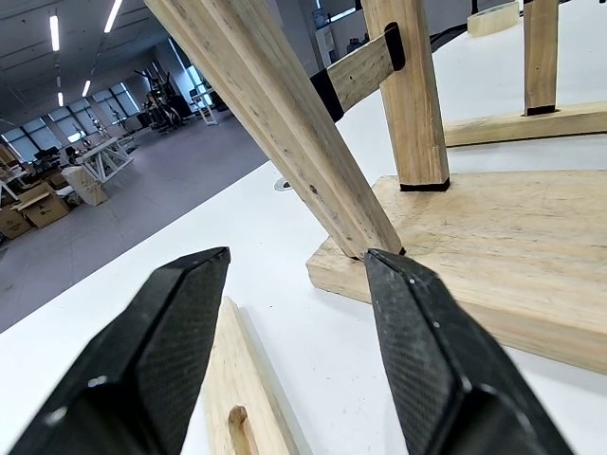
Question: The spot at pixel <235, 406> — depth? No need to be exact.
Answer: 15 centimetres

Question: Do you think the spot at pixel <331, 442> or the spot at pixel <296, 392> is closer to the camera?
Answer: The spot at pixel <331, 442>

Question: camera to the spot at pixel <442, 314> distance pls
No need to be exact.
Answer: 6 centimetres

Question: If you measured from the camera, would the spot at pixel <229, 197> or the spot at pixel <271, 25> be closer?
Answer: The spot at pixel <271, 25>

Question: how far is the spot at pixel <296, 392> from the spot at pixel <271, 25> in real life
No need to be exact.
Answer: 18 centimetres

